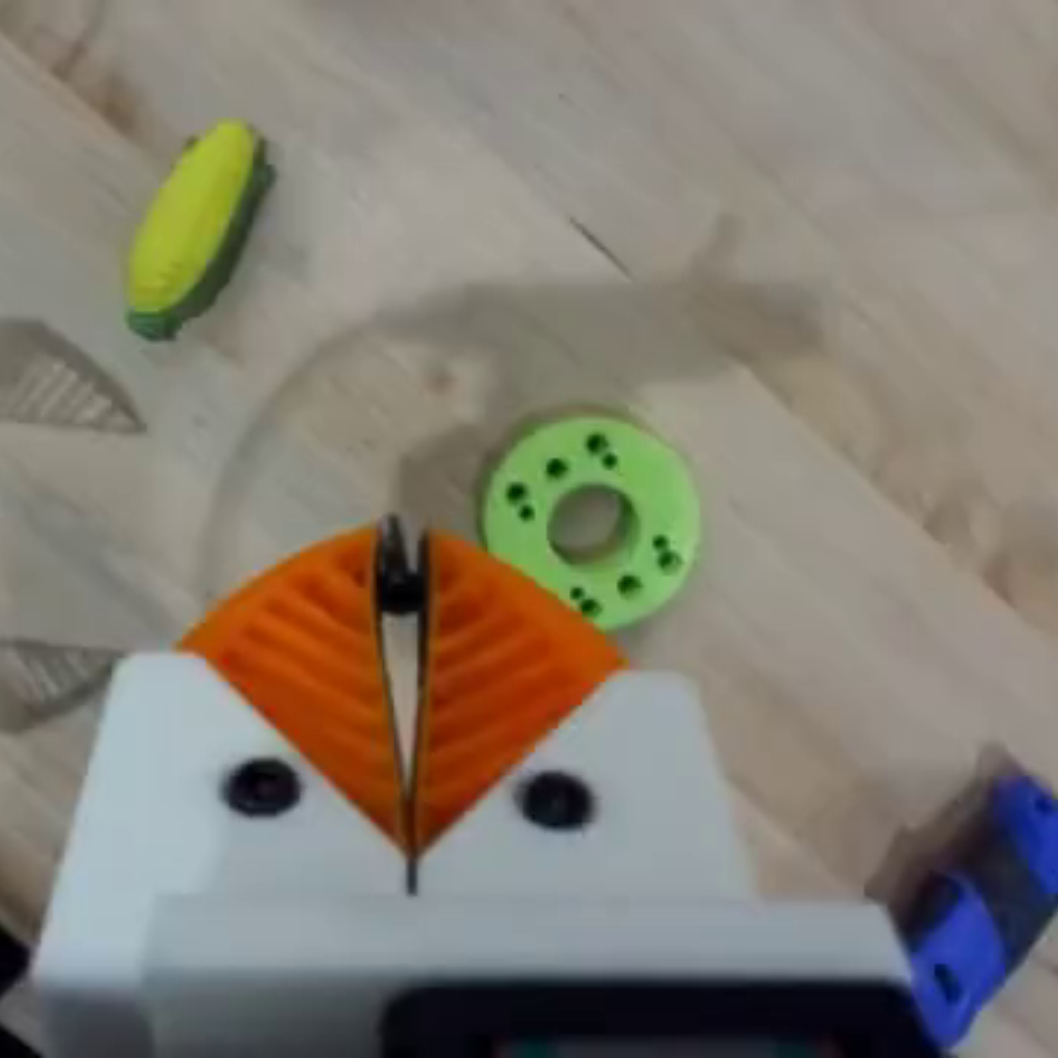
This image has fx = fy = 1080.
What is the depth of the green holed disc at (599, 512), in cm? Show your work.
Real size ≈ 9.0 cm
Edges: (511, 451), (687, 573)
Size in the image = √((687 − 511)² + (573 − 451)²) = 214 px
Distance from the camera = focal length × real size ÷ size in the image = 1080 × 9.0 ÷ 214 = 45.4 cm
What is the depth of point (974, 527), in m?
0.462
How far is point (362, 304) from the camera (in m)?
0.453
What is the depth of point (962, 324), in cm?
44.8
